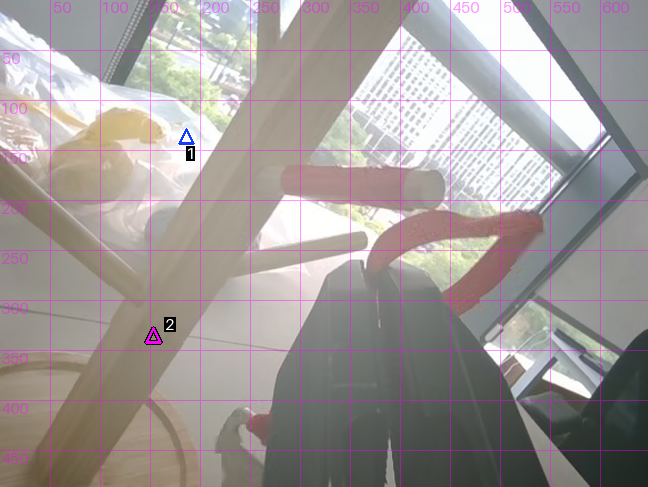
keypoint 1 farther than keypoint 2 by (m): 0.254
